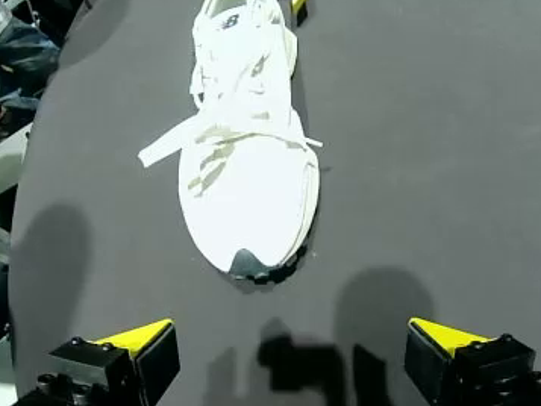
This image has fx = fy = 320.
What depth does the camera see the shoe near (244, 126) at?
[1] 52 mm
[2] 208 mm
[3] 104 mm
[4] 26 mm
[2] 208 mm
How far away from the viewer does the spot at pixel (499, 152) sit?
[1] 246 mm
[2] 158 mm
[3] 382 mm
[4] 594 mm
[1] 246 mm
Need depth of the spot at pixel (328, 355) from the camera.
[1] 208 mm
[2] 144 mm
[1] 208 mm
Distance between the spot at pixel (111, 377) and the shoe near (244, 126) please
[1] 173 mm
[2] 276 mm
[1] 173 mm
Find the depth of the spot at pixel (440, 227).
[1] 361 mm
[2] 230 mm
[2] 230 mm
